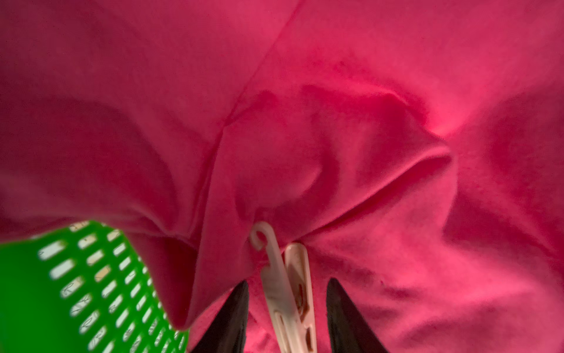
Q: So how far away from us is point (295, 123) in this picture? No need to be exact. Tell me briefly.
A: That's 0.08 metres.
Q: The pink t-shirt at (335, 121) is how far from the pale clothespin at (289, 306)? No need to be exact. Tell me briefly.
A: Looks like 0.08 metres.
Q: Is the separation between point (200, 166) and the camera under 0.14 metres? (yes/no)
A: yes
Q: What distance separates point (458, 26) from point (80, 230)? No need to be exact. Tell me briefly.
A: It comes to 0.15 metres.
